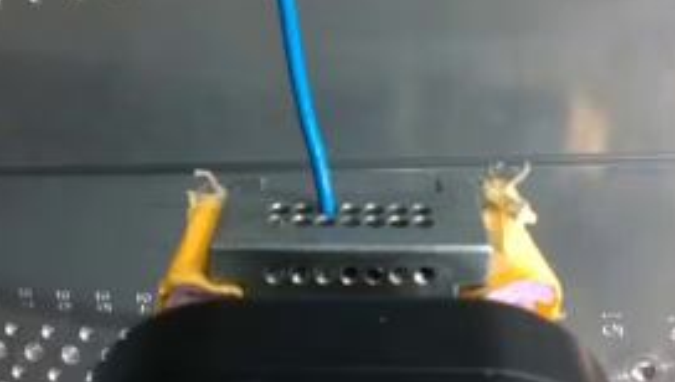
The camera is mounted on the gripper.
Where along the depth axis is the dark grey connector located at x=346, y=246, counting from the camera? Reply in plain English.
Estimated at 0.110 m.
Measured from the camera, is the spot at x=450, y=194 farther than the spot at x=229, y=117?
No.
Please verify whether the lens is less than 0.52 m from the spot at x=544, y=189.
Yes.
how far away is the spot at x=150, y=298 from the camera in this shot
Reply in plain English.
The camera is 0.307 m from the spot at x=150, y=298.
which is nearer, the spot at x=224, y=207 or the spot at x=440, y=100
Reply in plain English.
The spot at x=224, y=207 is nearer the lens.
Under 0.17 m from the camera, the spot at x=204, y=152?
No.
